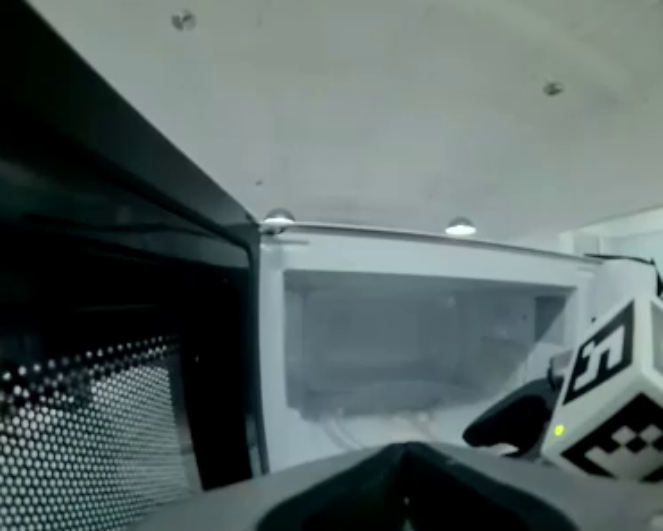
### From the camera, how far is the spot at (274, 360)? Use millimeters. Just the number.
182

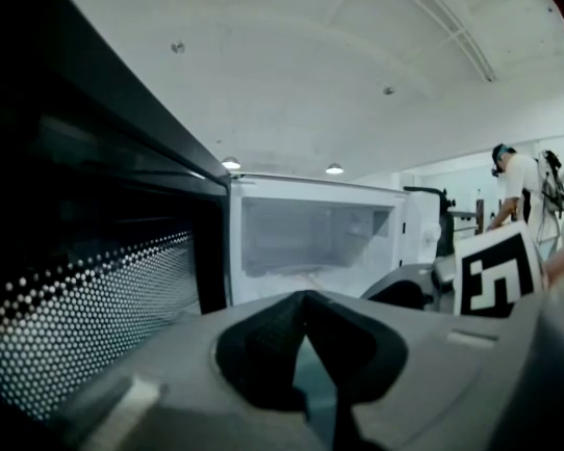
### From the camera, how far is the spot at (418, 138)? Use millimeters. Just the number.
2318

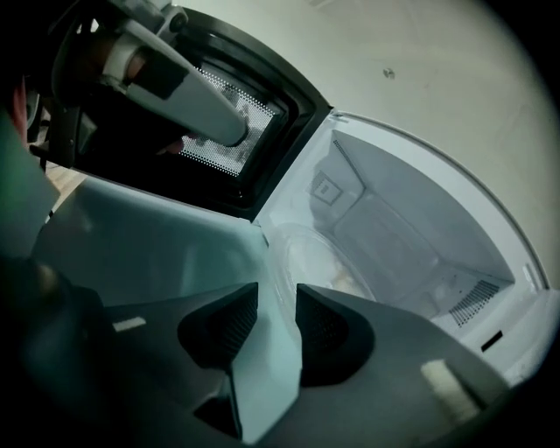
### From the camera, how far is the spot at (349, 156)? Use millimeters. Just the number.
228

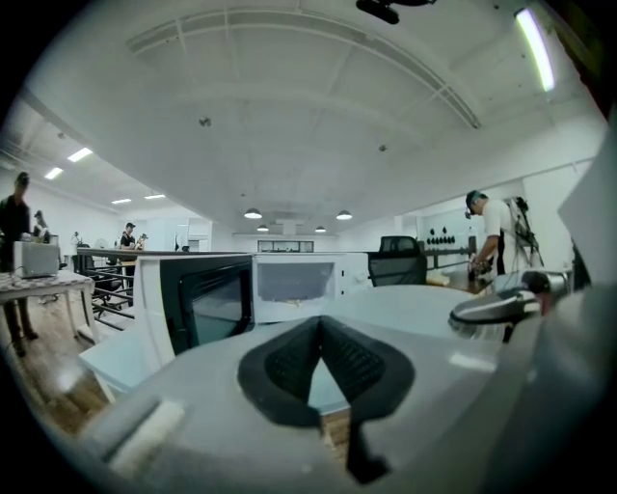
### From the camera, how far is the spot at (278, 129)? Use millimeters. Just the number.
2435

